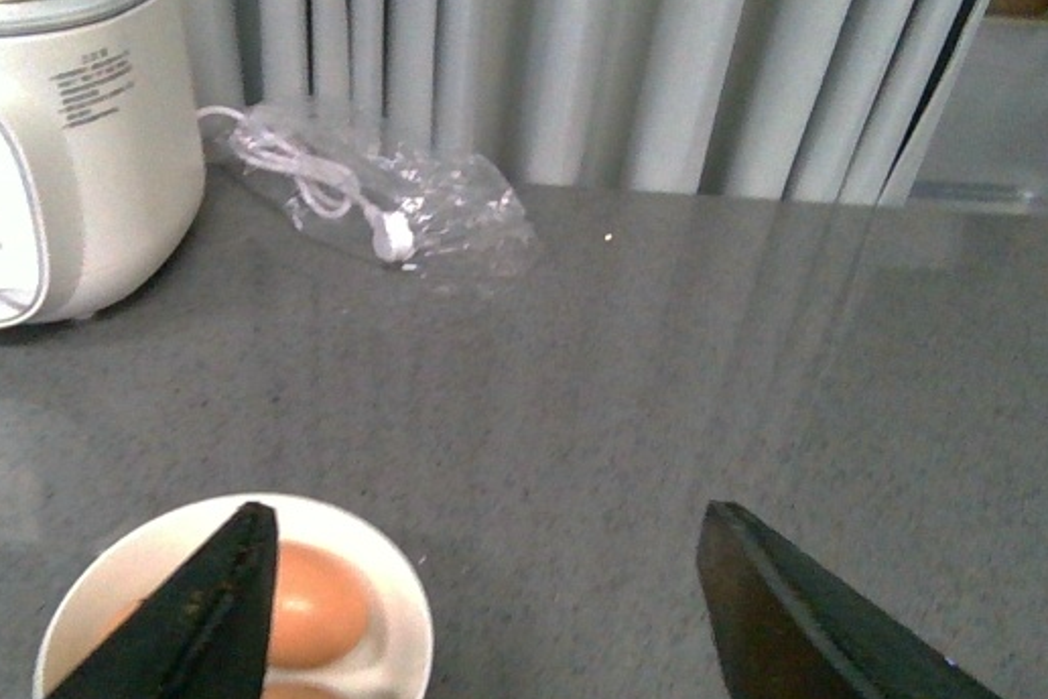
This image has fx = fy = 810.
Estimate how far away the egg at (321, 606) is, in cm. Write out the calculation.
Actual span ≈ 3.7 cm
Edges: (315, 666), (327, 553)
Span in pixels = √((327 - 315)² + (666 - 553)²) = 114 px
Distance from the camera = focal length × actual span / span in pixels = 810 × 3.7 / 114 = 26.3 cm
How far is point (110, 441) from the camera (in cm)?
38.5
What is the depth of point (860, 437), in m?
0.417
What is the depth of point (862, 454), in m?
0.406
